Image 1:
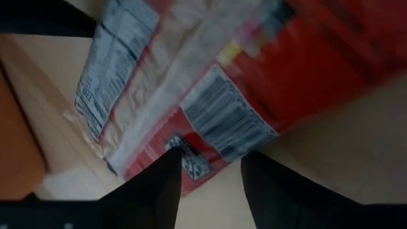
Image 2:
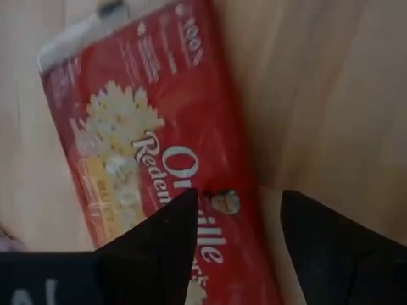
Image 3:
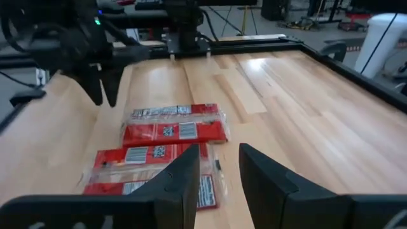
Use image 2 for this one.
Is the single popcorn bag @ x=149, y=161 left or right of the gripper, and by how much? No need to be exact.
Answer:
left by 4 centimeters
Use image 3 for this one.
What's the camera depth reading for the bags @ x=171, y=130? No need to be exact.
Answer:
33 centimeters
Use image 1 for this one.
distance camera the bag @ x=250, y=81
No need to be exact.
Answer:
9 centimeters
